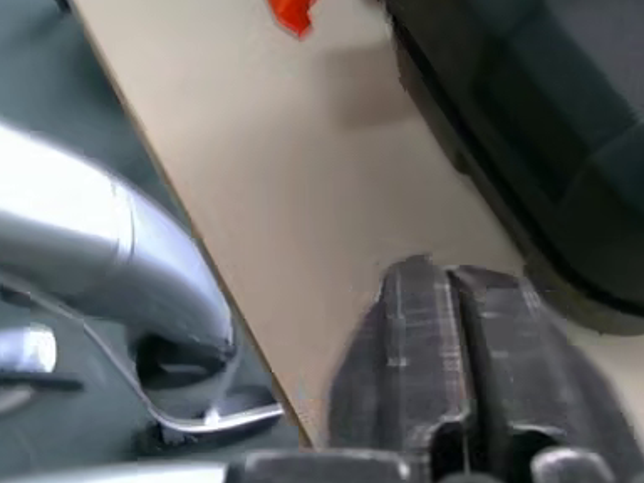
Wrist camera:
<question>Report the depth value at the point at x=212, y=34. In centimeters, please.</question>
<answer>22.0 cm</answer>
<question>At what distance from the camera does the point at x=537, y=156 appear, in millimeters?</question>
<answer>142 mm</answer>
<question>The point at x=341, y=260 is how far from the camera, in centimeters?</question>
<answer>18.2 cm</answer>
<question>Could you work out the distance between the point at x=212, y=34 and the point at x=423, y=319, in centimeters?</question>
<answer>17.0 cm</answer>
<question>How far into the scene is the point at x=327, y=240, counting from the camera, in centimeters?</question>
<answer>18.5 cm</answer>
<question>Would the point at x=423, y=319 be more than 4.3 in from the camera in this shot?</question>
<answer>no</answer>
